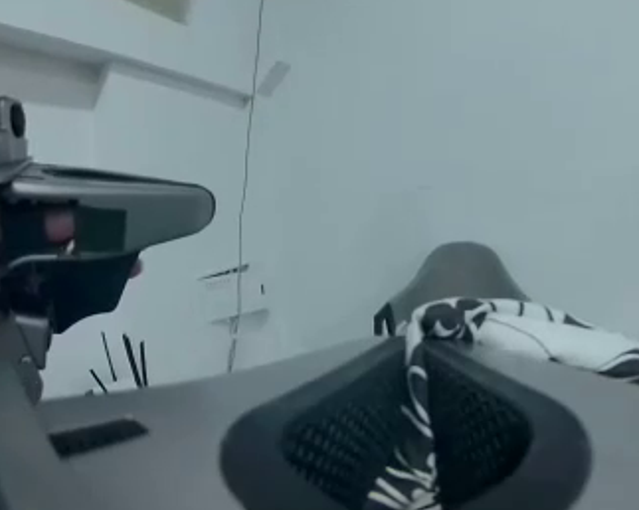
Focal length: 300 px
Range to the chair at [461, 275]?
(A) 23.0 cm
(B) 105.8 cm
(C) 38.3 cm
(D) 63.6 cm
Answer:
B
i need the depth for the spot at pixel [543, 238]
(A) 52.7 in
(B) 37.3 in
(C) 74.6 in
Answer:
B
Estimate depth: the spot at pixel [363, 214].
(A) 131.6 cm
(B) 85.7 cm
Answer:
A
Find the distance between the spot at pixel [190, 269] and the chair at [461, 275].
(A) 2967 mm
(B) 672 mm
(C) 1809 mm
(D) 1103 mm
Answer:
D
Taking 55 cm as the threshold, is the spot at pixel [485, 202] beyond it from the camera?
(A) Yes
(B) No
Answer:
A
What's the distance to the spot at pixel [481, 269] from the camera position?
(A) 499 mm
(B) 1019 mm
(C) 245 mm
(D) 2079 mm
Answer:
B
